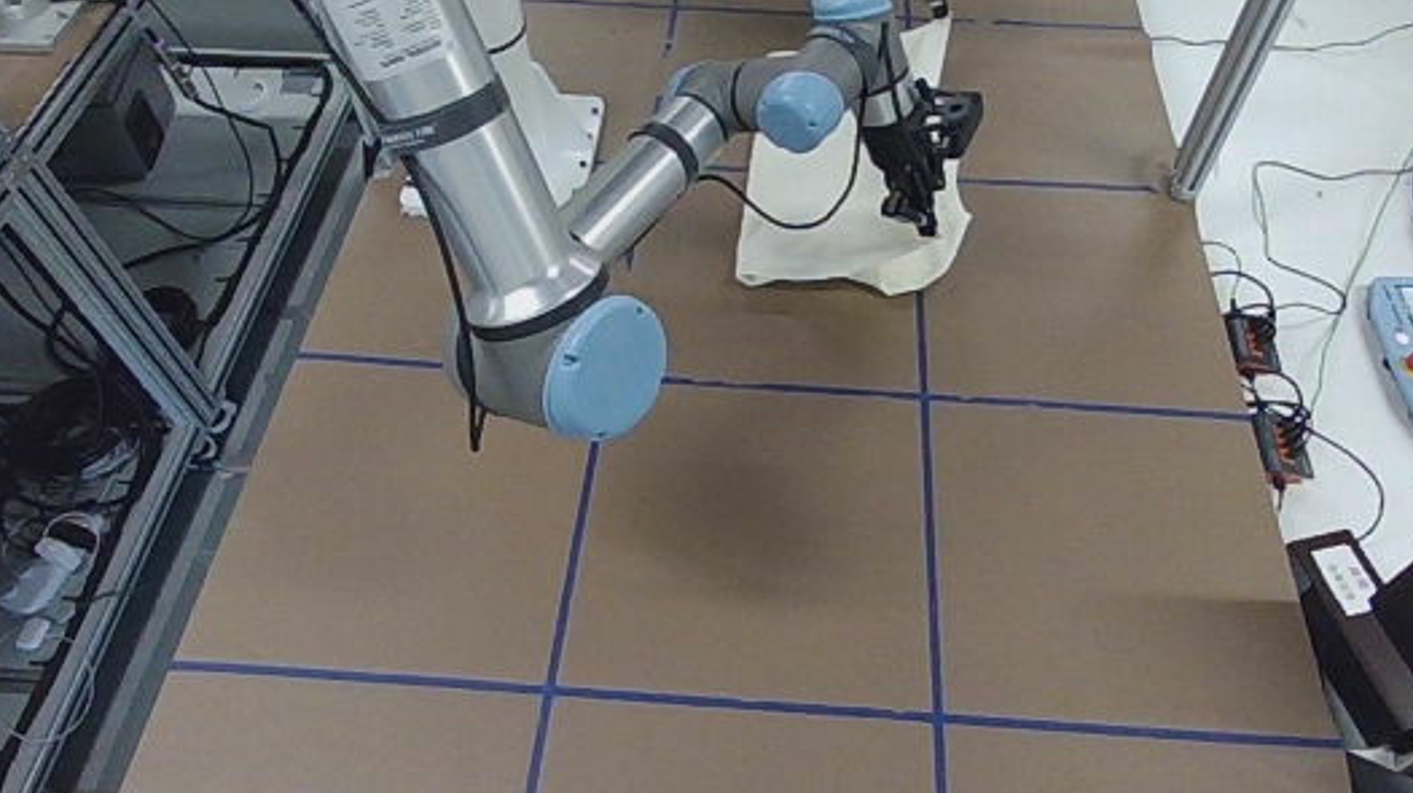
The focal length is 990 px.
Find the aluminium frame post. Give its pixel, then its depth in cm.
(1282, 4), 116.4 cm
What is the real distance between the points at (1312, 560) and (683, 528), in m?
0.726
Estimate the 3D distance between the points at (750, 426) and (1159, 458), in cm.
49.2
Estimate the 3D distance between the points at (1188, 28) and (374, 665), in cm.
177.1
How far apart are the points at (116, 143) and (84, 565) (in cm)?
112.1
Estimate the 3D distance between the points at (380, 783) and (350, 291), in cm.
66.3
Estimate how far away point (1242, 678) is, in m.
1.030
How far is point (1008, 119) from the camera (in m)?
1.551
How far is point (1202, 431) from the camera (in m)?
1.214
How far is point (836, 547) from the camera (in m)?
1.118
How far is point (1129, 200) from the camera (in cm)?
144.5
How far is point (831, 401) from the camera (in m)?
1.232
